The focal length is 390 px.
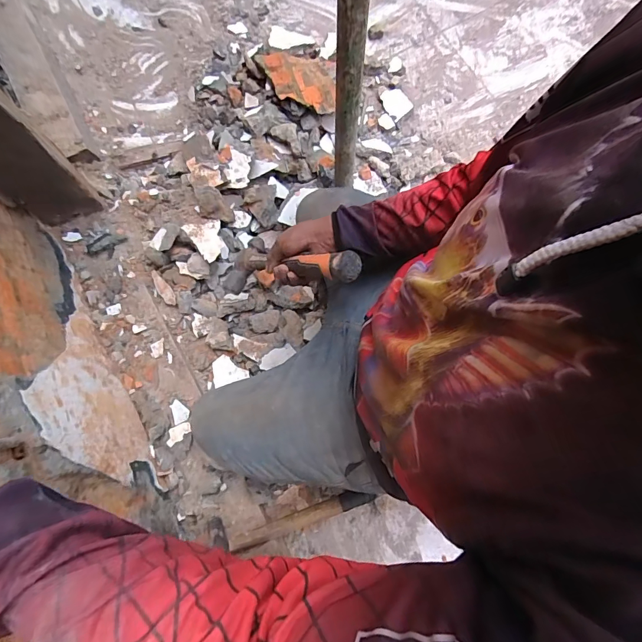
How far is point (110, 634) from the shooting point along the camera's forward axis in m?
0.232

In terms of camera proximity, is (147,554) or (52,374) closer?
(147,554)

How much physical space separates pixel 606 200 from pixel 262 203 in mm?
738

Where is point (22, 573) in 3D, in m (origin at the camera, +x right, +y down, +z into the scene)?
(-0.177, 0.149, 0.233)

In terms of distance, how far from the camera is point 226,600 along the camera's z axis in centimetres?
26.1

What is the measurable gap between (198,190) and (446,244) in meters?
0.647

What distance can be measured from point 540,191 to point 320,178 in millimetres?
706

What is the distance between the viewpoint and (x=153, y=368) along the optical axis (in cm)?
77.7

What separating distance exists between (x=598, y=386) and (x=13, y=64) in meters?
1.259

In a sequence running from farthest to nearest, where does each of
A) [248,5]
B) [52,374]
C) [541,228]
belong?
[248,5]
[52,374]
[541,228]

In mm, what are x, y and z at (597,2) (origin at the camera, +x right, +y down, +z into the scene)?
(716, -824, 1020)

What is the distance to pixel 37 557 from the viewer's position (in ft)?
0.794

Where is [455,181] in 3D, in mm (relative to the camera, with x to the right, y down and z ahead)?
(160, -166, 469)

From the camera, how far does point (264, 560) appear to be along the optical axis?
305 mm

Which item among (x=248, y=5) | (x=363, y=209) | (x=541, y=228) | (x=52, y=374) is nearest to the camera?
(x=541, y=228)

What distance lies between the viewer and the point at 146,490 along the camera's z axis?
663 mm

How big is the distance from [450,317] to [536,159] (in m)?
0.114

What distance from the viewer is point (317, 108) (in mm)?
885

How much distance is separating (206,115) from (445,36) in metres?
0.646

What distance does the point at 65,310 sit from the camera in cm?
70.8

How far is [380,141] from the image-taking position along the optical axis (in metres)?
0.935

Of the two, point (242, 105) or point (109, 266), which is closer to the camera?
point (109, 266)

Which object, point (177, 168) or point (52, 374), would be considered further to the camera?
point (177, 168)
